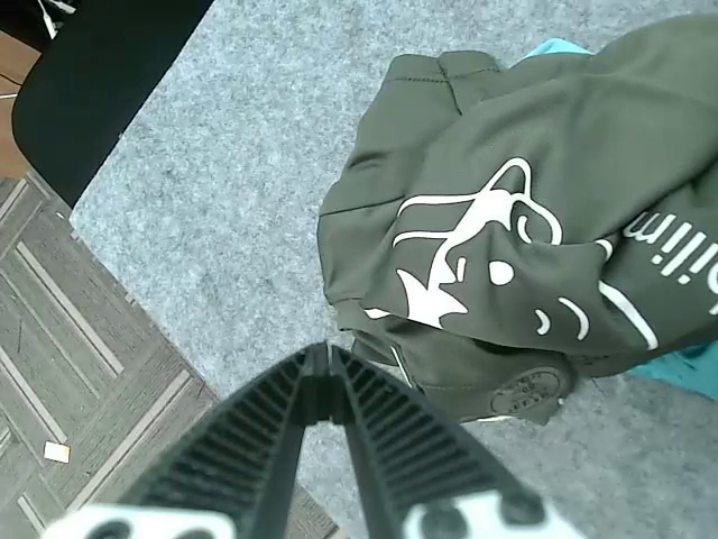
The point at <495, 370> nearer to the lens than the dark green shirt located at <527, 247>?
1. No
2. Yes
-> 1
